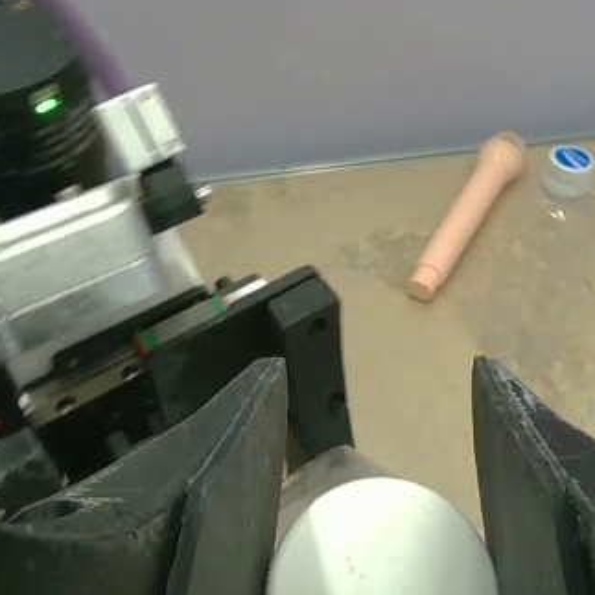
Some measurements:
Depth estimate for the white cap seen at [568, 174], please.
about 47.2cm

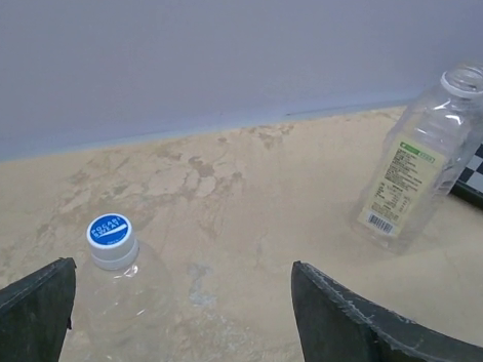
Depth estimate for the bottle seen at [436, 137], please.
about 38.1cm

